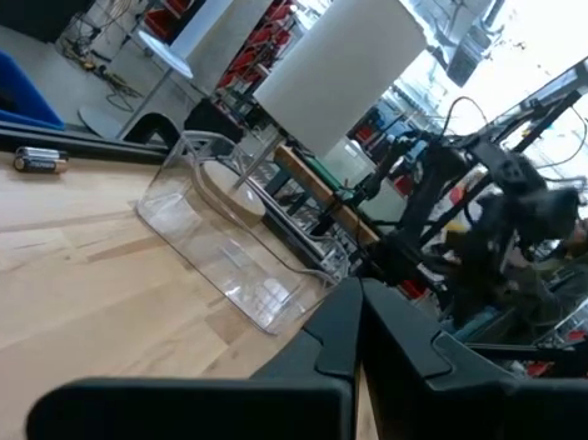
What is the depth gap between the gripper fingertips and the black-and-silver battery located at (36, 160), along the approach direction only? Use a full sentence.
The along-axis distance from the fingertips to the black-and-silver battery located at (36, 160) works out to 11.1 inches.
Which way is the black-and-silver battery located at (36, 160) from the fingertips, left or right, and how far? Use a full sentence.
The left/right displacement of the black-and-silver battery located at (36, 160) relative to the tool tip is 11.3 inches to the left.
